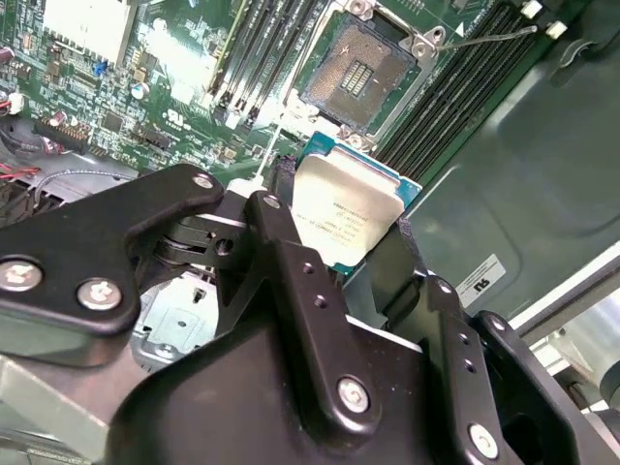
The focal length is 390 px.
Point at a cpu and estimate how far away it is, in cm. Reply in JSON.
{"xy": [334, 205], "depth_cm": 14.8}
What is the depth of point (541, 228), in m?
0.19
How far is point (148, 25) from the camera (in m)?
0.23
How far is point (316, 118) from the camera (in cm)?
26.0
